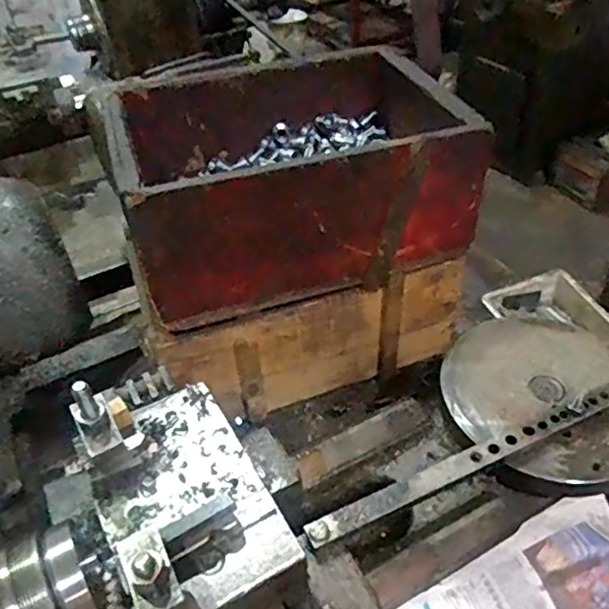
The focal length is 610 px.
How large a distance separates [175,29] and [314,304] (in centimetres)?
80.5

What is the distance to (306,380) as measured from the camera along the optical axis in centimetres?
71.2

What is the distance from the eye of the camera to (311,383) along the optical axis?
71.7cm

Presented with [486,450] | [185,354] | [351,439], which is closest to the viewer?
[486,450]

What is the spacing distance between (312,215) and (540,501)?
0.320 metres

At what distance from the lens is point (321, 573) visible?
452mm

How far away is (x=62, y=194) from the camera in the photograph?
115.4 centimetres

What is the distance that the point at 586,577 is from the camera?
0.552 meters

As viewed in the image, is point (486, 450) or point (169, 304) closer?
point (486, 450)

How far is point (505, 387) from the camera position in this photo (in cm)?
56.7

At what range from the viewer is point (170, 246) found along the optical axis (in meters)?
0.542

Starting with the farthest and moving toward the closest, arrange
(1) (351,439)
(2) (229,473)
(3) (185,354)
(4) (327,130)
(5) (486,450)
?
(4) (327,130)
(3) (185,354)
(1) (351,439)
(5) (486,450)
(2) (229,473)

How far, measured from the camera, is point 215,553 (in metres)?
0.410

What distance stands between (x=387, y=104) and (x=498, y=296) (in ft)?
0.944

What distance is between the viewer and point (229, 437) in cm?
47.5

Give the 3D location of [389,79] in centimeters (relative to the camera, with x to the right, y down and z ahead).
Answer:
(10.3, -27.1, 73.5)

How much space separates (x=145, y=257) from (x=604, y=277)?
176.7 cm

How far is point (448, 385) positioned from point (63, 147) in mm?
1179

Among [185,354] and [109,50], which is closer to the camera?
[185,354]

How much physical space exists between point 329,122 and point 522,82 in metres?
2.011

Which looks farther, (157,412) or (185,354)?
(185,354)

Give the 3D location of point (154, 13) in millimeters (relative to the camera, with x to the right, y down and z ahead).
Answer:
(-285, -550, 1156)

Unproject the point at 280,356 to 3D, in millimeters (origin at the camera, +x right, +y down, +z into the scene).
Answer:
(-26, 58, 673)
